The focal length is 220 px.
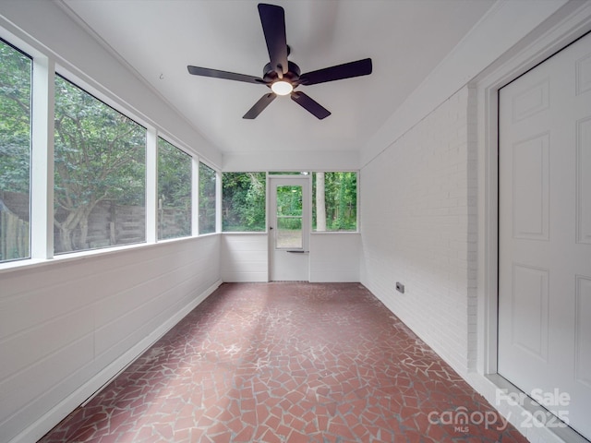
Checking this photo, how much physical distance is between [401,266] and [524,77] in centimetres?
201

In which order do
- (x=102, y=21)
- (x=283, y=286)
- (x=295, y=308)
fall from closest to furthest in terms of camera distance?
(x=102, y=21) → (x=295, y=308) → (x=283, y=286)

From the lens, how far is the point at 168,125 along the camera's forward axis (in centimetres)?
261

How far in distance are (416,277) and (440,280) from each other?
394 millimetres

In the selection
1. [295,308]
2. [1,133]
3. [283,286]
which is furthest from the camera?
[283,286]

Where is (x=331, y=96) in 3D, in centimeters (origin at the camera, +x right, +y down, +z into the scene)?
(40, -137, 242)

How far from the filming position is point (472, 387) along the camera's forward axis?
64.5 inches

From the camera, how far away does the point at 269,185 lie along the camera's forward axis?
4.58 meters

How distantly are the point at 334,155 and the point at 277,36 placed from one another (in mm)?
3218

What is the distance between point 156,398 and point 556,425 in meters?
2.40

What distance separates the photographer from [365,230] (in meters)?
4.17

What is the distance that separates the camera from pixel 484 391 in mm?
1551

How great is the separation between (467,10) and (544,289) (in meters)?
1.80

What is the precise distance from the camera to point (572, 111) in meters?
1.18

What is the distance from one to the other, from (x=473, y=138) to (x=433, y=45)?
79 centimetres

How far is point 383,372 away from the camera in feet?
5.88

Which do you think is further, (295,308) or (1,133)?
(295,308)

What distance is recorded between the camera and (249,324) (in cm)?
262

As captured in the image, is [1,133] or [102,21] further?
[102,21]

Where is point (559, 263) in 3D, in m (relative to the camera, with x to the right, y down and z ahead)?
(1.49, 0.24, 1.24)

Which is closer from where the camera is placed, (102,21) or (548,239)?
(548,239)

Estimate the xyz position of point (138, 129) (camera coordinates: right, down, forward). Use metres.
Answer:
(-1.60, -0.94, 2.25)

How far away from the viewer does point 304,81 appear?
1.73 m
